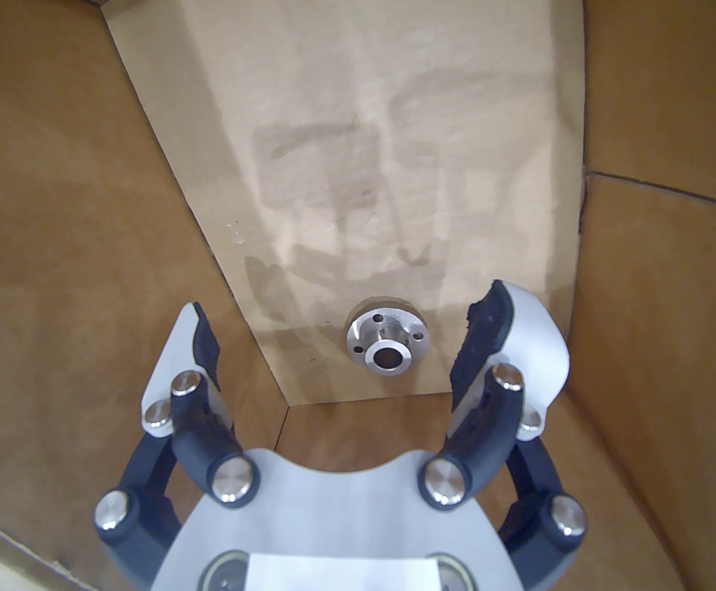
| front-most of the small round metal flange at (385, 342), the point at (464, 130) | The point at (464, 130). |
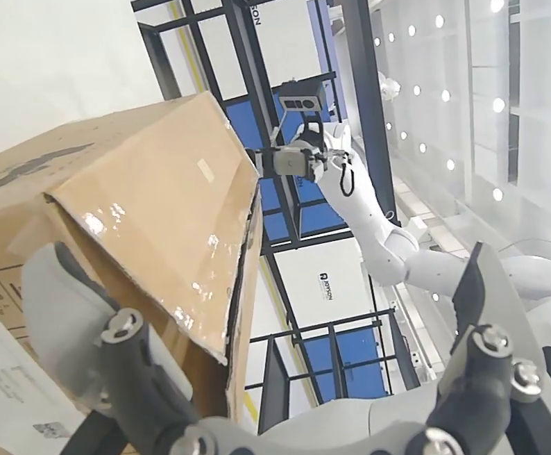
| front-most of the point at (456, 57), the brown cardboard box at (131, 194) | The brown cardboard box at (131, 194). |
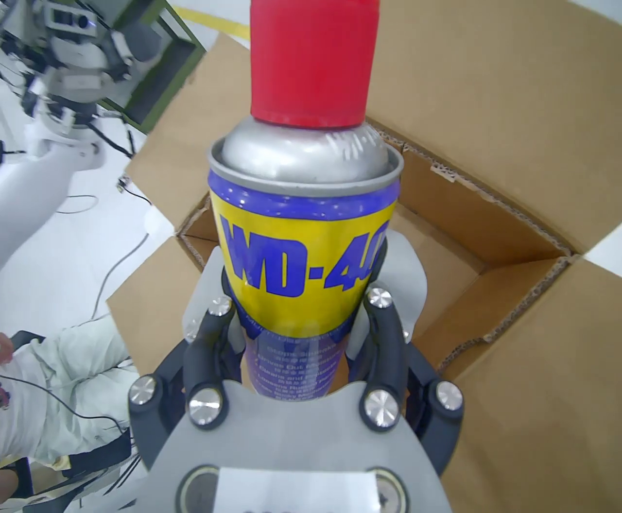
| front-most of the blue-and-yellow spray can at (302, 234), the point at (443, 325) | The blue-and-yellow spray can at (302, 234). |
